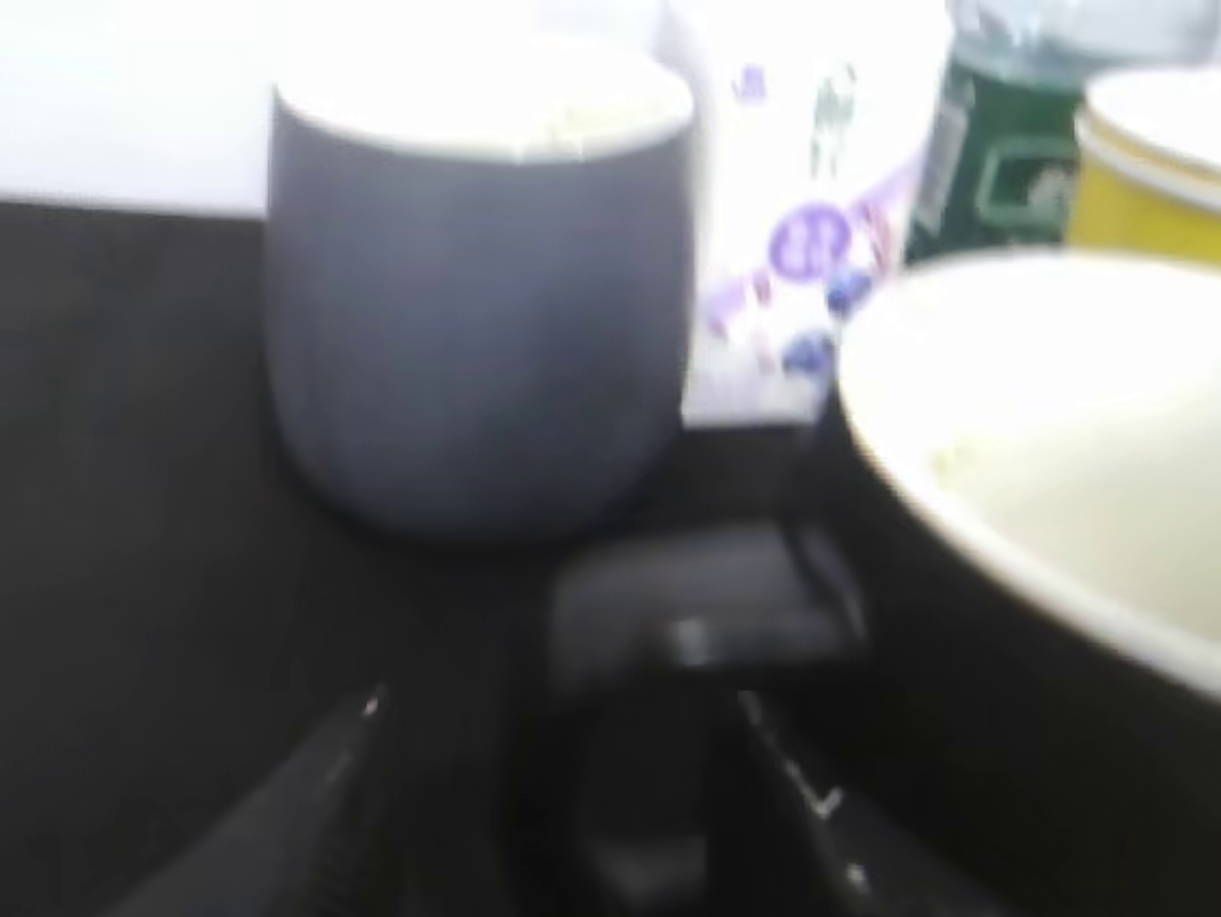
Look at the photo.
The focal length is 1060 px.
[request] how wide would u say the black cup at 479,227 is
A: 8.3 centimeters
B: 3.7 centimeters
C: 2.5 centimeters
D: 5.6 centimeters
[reply] A
